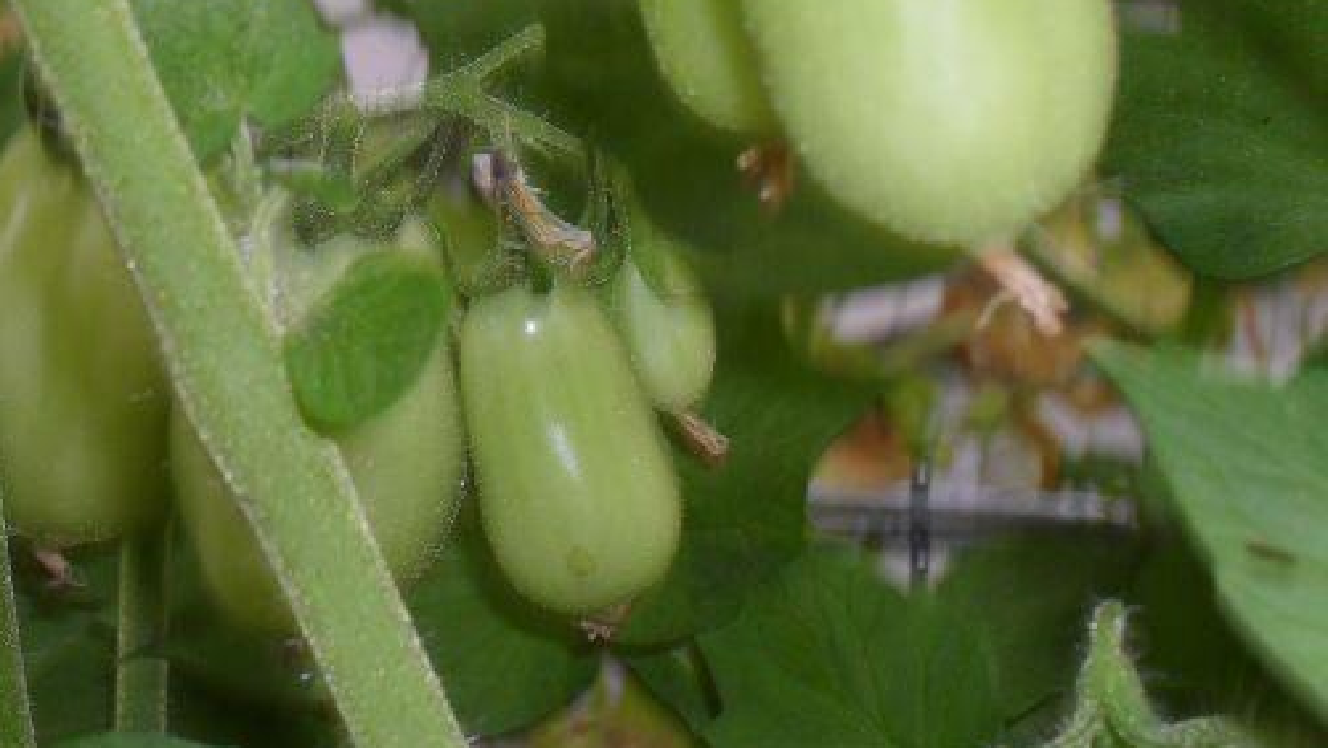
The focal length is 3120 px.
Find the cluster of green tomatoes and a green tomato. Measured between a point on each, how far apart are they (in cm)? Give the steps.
Cluster of green tomatoes: at (401, 460), depth ≈ 44.3 cm
Green tomato: at (67, 359), depth ≈ 47.2 cm
Difference in the image plane ≈ 5.3 cm
Depth difference = 47.2 − 44.3 = 2.9 cm
Distance = √(difference in the image plane² + depth difference²) = √(5.3² + 2.9²) = 6.0 cm
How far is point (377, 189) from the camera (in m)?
0.475
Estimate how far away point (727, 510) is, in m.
0.582
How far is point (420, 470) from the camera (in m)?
0.446
